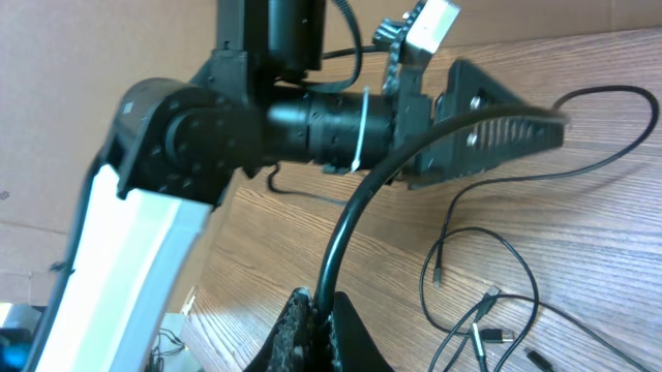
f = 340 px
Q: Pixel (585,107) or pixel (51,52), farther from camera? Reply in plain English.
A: For pixel (585,107) versus pixel (51,52), the deeper object is pixel (51,52).
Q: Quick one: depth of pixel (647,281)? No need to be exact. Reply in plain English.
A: The depth at pixel (647,281) is 35 cm.
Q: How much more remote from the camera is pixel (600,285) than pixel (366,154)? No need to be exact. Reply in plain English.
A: Pixel (600,285) is more remote from the camera than pixel (366,154) by 15 cm.
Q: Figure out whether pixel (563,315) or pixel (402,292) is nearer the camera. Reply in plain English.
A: Out of pixel (402,292) and pixel (563,315), closest to the camera is pixel (563,315).
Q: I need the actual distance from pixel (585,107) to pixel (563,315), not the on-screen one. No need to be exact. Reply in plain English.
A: The distance of pixel (585,107) from pixel (563,315) is about 27 cm.
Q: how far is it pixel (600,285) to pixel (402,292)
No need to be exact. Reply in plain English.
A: The vector from pixel (600,285) to pixel (402,292) has a length of 25 cm.
